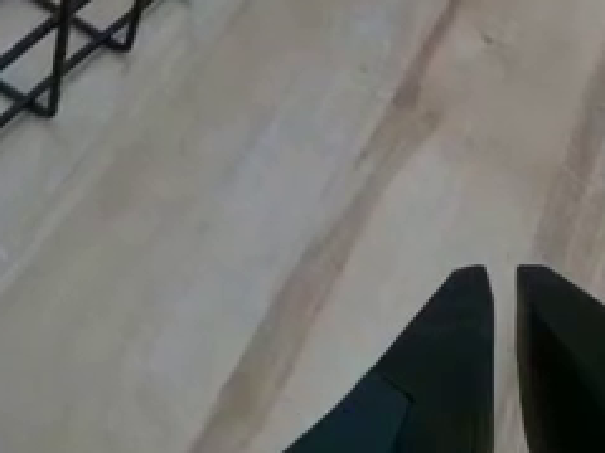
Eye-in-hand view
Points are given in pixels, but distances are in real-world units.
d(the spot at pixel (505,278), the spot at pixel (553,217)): 2 centimeters.
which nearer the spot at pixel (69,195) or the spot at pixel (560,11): The spot at pixel (69,195).
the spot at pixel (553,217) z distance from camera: 20 centimeters.
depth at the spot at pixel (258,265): 18 centimeters.
